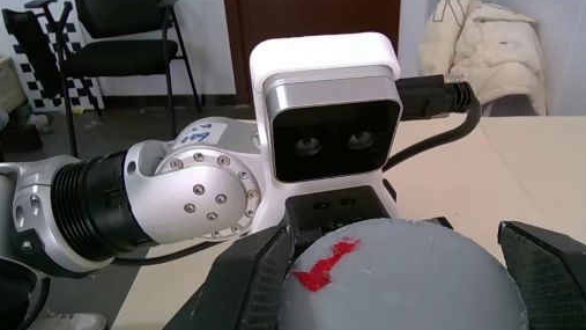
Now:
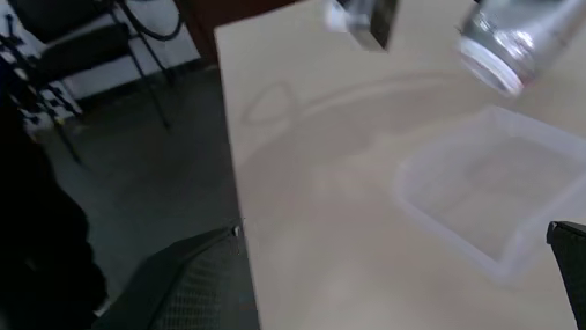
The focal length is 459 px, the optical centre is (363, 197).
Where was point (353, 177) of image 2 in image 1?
out of view
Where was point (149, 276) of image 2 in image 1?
on the gripper
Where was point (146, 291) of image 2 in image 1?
on the gripper
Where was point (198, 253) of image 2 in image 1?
on the gripper
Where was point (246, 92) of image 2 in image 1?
hidden
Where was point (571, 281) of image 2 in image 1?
on the gripper
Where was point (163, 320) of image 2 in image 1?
on the gripper
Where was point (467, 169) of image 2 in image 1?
out of view
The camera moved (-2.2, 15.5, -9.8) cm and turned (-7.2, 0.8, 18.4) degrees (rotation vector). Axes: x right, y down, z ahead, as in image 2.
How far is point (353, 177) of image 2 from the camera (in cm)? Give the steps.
In image 1: out of view, so can't triangulate
Depth by eye ≈ 39.5 cm
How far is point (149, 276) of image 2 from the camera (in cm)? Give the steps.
In image 1: it moves with the camera, so can't triangulate
Depth by eye ≈ 7.2 cm
